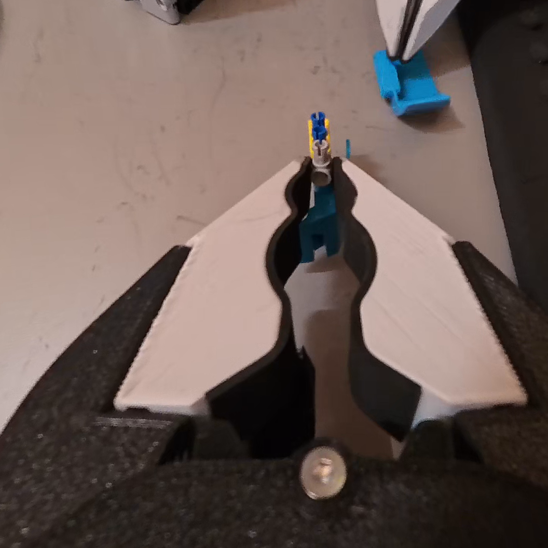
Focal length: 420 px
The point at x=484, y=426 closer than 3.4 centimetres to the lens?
no
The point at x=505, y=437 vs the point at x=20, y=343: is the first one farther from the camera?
no
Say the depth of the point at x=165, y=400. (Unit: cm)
7.1 centimetres
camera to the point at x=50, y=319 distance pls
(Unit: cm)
17.8 centimetres
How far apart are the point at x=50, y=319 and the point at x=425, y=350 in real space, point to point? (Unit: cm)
15.3 centimetres
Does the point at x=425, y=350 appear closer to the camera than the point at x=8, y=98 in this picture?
yes
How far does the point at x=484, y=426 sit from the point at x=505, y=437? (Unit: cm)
0.3 centimetres
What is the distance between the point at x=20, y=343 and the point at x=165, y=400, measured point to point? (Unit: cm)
13.1 centimetres
